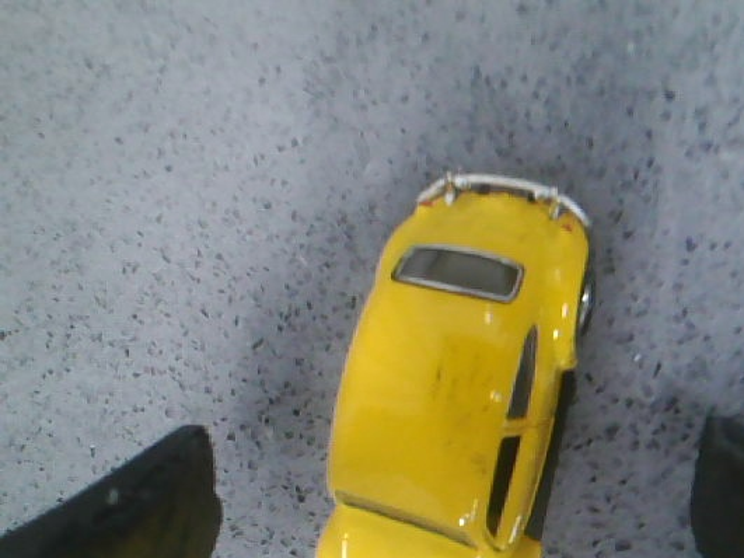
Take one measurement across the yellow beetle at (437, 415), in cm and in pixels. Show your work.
Actual size ~ 4.4 cm
Edges: (339, 395), (549, 438)
Size in the image = sqrt((549 - 339)**2 + (438 - 395)**2) = 214 px
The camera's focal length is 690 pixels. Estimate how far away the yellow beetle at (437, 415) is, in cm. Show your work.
Distance from the camera = focal length * actual size / size in the image = 690 * 4.4 / 214 = 14.2 cm
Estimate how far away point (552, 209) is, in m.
0.148
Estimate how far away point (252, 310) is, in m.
0.187
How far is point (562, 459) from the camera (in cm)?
15.8
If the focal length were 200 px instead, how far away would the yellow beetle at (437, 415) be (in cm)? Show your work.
Distance from the camera = focal length * actual size / size in the image = 200 * 4.4 / 214 = 4.1 cm
